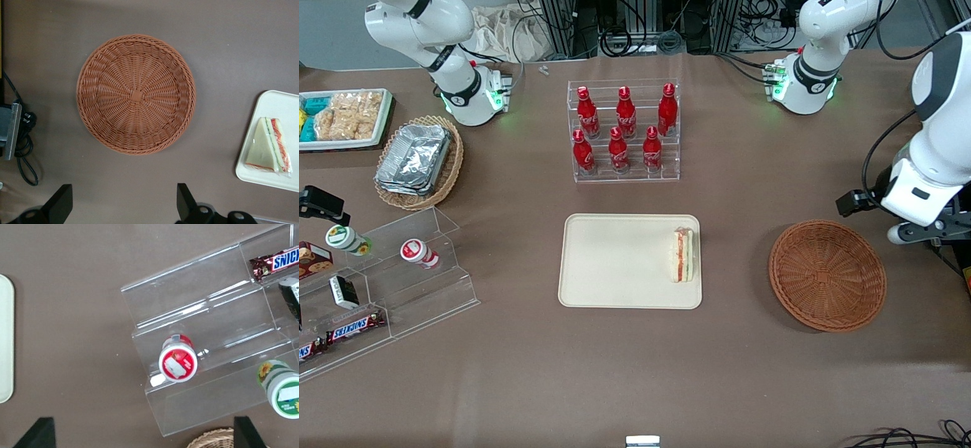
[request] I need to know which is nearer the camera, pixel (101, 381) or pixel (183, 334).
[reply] Pixel (183, 334).
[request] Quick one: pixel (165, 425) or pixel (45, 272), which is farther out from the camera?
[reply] Pixel (45, 272).
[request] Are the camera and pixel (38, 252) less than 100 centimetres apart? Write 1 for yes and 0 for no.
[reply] 1
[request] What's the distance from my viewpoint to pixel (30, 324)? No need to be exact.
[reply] 61 centimetres.
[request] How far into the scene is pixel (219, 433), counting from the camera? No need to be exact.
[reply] 60 centimetres.
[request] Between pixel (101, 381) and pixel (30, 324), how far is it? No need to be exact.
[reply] 17 centimetres.
